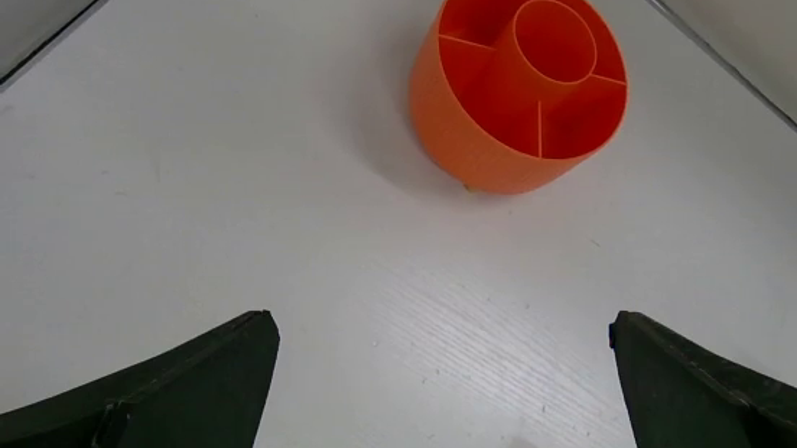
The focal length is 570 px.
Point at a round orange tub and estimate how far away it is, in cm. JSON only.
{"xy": [517, 75], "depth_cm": 36.2}
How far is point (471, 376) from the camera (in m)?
0.414
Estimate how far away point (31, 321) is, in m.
0.324
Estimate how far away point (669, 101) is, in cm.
55.4
